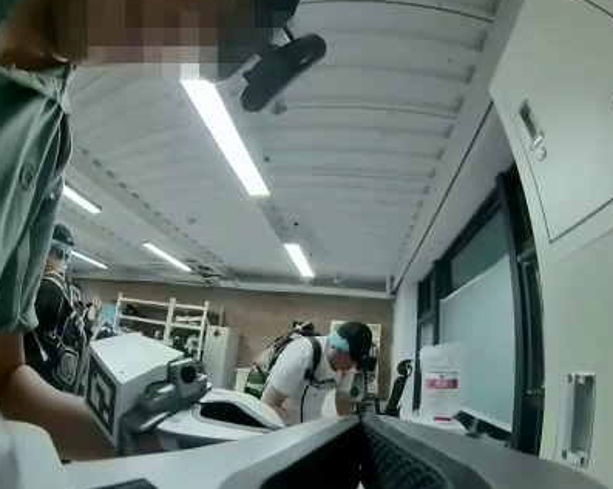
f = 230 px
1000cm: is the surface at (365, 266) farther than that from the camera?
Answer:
nope
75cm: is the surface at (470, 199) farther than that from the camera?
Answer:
yep
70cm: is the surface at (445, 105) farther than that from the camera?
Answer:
yep
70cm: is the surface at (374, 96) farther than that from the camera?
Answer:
yep
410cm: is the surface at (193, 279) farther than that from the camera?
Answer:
yep
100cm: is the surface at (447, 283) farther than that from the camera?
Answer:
yep
